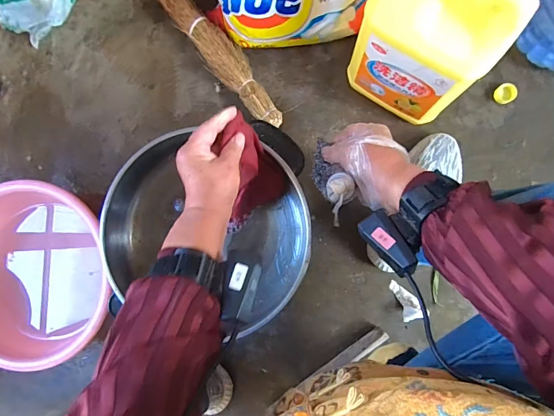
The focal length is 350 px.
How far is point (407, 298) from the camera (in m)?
0.626
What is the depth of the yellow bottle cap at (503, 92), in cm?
62.5
